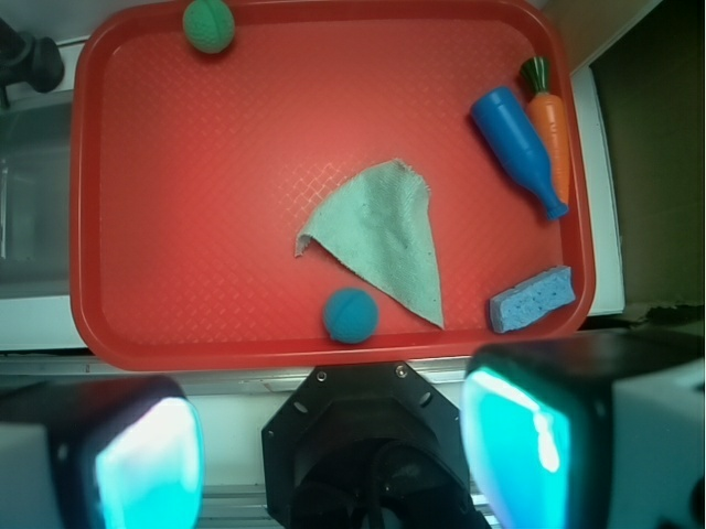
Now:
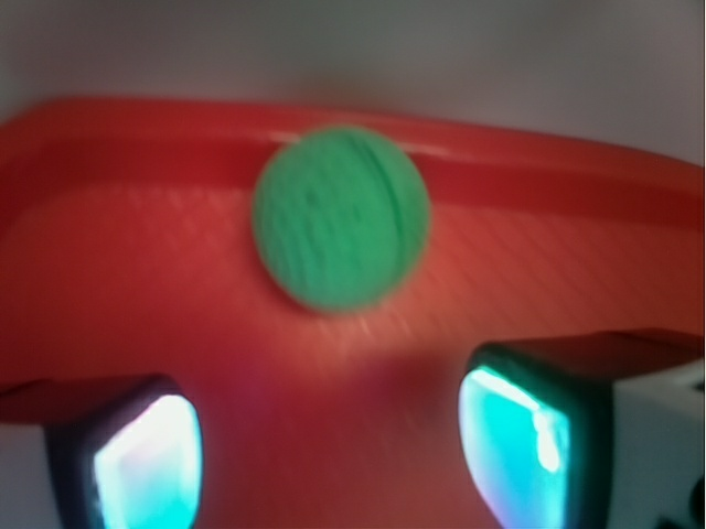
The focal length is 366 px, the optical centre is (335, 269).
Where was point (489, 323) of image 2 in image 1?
[283, 57]
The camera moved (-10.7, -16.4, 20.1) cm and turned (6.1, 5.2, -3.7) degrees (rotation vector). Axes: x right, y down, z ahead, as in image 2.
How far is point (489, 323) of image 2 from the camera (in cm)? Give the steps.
Match in image 1: (283, 57)
Lens distortion: small
Corrected for the turn = (283, 57) rotated by (-6.1, -5.2, 3.7) degrees = (264, 100)
Shift in x = 264 - 489 = -225 px
Pixels from centre = 264 - 335 = -71 px
Depth = (focal length * move right - pixels from centre * move ahead) / shift = (366 * (-10.7) - (-71) * 20.1) / (-225) = (-3916.2 - (-1427.1)) / (-225) = -2489.1 / (-225) = 11.1 cm
